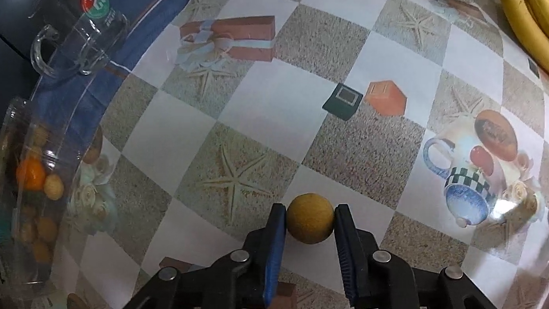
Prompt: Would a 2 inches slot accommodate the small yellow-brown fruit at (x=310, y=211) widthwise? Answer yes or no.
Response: Yes.

